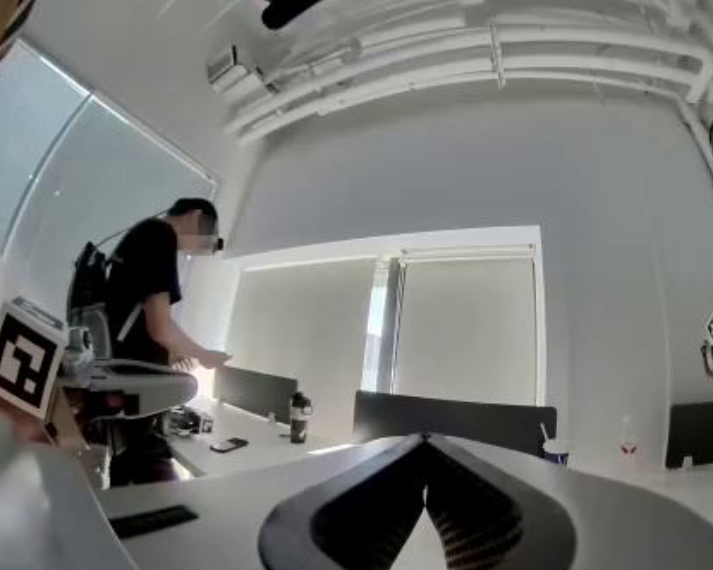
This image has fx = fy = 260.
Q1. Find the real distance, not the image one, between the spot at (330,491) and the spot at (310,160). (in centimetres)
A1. 217.3 centimetres

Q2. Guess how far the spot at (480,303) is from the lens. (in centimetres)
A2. 115.4 centimetres

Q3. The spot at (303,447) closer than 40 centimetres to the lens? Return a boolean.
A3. false

